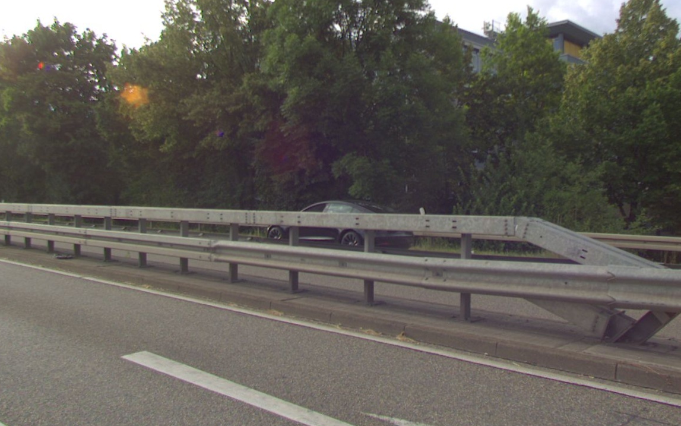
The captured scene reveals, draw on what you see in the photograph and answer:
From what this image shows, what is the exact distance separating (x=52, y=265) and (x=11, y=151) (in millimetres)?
39071

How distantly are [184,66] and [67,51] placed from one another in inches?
847

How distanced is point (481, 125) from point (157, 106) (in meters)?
17.9

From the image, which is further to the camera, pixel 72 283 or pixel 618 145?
pixel 618 145

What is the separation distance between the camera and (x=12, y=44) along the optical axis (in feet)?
134

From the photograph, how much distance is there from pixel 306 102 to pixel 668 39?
1444 centimetres

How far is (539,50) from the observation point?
109 ft

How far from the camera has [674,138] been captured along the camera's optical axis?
912 inches

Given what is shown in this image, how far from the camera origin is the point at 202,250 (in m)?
8.80

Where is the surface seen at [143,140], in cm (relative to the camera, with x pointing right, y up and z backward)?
(-944, 340, -2838)

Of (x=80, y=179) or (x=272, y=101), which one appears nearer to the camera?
(x=272, y=101)

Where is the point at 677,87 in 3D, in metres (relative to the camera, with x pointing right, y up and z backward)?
(13.00, 4.71, -22.39)

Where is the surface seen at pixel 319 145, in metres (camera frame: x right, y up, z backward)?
(-0.85, 2.66, -23.96)

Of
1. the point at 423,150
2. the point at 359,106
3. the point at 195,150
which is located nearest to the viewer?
the point at 359,106

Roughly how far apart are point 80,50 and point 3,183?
45.8 ft

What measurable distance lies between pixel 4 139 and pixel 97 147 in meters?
7.46

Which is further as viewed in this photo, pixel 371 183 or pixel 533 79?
pixel 533 79

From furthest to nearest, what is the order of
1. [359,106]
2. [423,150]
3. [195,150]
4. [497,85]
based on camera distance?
1. [497,85]
2. [195,150]
3. [423,150]
4. [359,106]

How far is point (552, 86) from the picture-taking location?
105ft

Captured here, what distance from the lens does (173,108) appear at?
27883mm

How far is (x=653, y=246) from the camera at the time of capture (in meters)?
13.4

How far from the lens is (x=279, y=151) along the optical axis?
24800 millimetres

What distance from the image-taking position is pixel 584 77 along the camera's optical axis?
24.4 meters
